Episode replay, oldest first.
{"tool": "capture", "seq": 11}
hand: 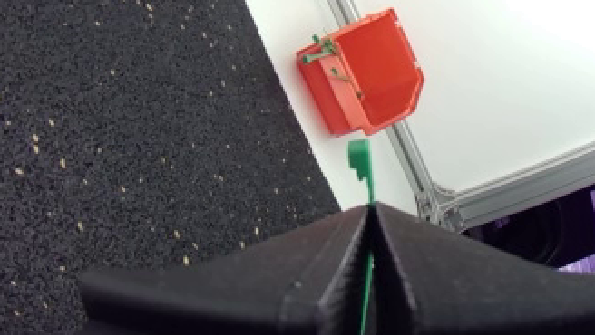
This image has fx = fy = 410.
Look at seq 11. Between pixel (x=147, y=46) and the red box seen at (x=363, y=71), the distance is 48cm.
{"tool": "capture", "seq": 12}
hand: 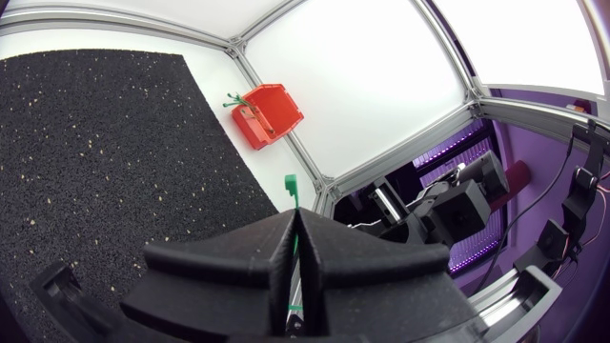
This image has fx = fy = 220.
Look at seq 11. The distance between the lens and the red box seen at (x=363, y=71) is 72cm.
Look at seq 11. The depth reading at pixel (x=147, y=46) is 31cm.
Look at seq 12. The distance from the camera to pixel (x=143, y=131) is 28cm.
